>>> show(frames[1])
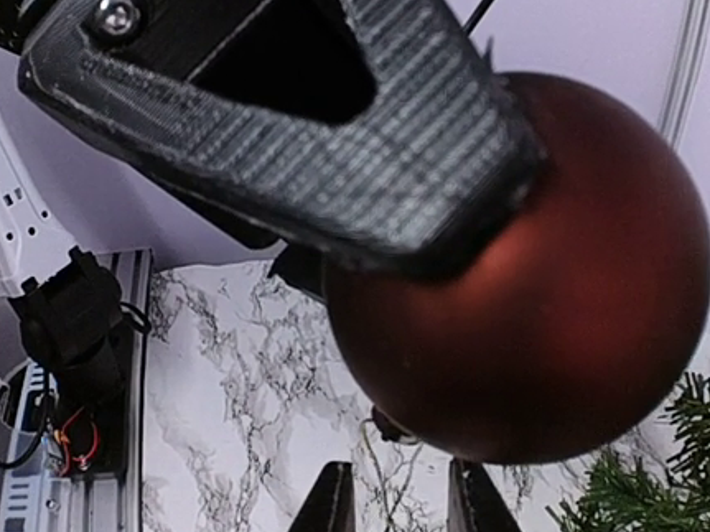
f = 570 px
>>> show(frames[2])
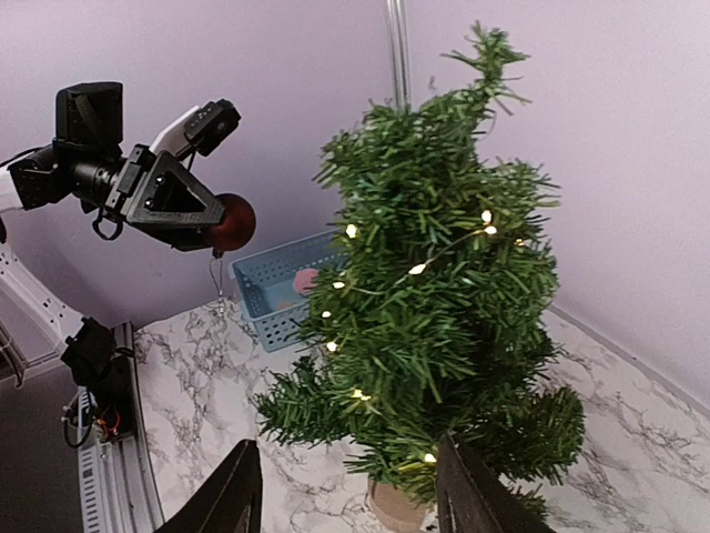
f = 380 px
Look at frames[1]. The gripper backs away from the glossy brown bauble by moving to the left.
